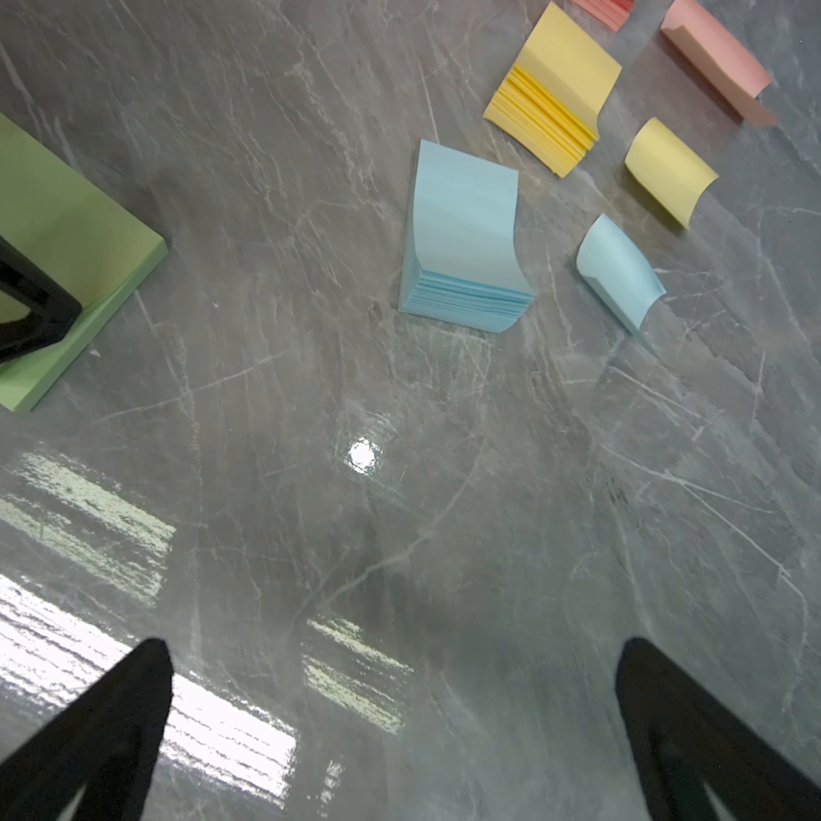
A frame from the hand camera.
Query: In the tool frame, what's the up-or-down component of the offset to the green page from the tool axis?
Result: 7 centimeters up
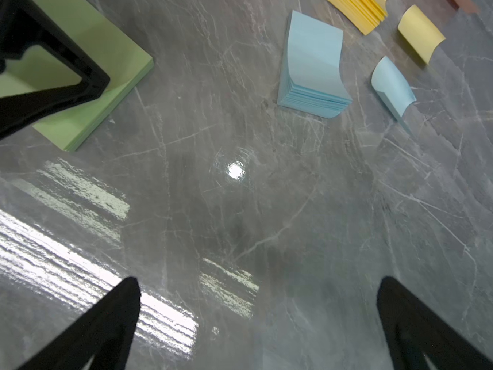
Query: In the tool frame, what's the up-or-down component of the offset to the green page from the tool axis?
Result: 8 centimeters up
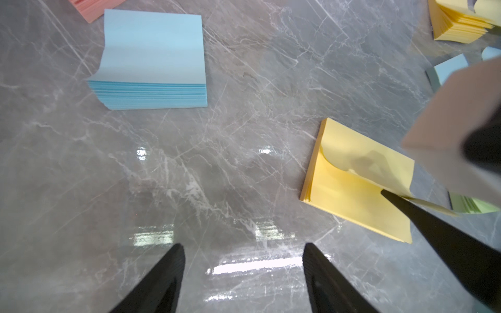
Query: In the tool frame, what's the up-or-down component of the offset to the blue page located at 154,46 from the tool axis?
Result: 10 centimeters up
